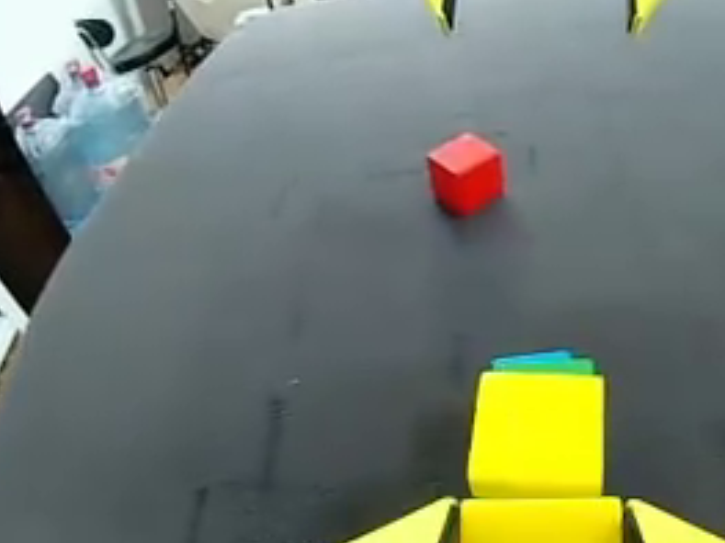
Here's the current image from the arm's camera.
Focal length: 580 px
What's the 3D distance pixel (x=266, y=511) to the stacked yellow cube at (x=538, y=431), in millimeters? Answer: 144 mm.
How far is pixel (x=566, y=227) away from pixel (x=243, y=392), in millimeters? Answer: 187 mm.
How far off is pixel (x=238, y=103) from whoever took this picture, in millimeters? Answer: 509 mm.
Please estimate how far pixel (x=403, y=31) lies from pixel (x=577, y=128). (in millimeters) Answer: 254 mm.
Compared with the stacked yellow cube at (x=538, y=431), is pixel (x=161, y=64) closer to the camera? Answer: No.
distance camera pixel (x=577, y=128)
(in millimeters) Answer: 360 mm.
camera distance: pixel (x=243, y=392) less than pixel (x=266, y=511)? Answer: No.
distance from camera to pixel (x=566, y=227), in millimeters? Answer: 296 mm.
